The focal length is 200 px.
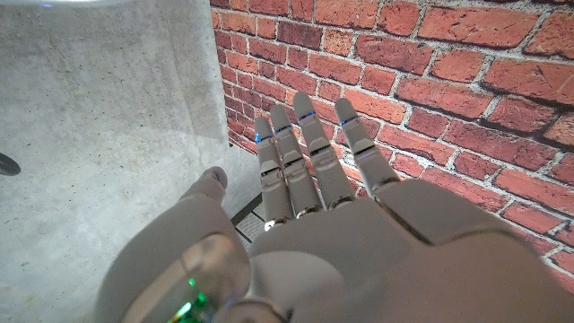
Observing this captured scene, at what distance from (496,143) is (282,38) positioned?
657 millimetres

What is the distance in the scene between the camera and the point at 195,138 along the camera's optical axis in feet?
3.65

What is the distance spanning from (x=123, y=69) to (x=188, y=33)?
30.1cm

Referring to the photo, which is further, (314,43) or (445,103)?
(314,43)

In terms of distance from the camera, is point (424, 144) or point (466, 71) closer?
point (466, 71)

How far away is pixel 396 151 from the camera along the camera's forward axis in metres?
0.62

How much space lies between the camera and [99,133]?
0.77 metres

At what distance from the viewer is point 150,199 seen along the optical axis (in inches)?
41.79

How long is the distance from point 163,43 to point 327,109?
713mm

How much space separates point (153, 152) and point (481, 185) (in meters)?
1.24

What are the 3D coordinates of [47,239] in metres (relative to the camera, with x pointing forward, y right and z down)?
(0.784, -0.925, 0.262)

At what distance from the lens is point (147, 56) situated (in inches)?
31.25

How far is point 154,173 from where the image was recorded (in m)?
1.02

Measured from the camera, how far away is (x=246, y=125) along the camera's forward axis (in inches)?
42.22

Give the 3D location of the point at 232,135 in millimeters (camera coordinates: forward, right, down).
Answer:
(1200, -301, -174)

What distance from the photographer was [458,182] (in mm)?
554

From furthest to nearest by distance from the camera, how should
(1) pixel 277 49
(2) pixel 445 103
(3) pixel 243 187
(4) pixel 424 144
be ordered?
(3) pixel 243 187 → (1) pixel 277 49 → (4) pixel 424 144 → (2) pixel 445 103

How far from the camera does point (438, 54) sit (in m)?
0.46

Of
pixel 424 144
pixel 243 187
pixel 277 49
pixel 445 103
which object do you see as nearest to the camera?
pixel 445 103

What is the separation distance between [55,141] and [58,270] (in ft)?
1.84

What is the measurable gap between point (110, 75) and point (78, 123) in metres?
0.19

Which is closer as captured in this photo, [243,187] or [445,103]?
[445,103]

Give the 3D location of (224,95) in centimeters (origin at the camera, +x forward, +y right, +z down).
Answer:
(107.1, -31.2, -35.0)
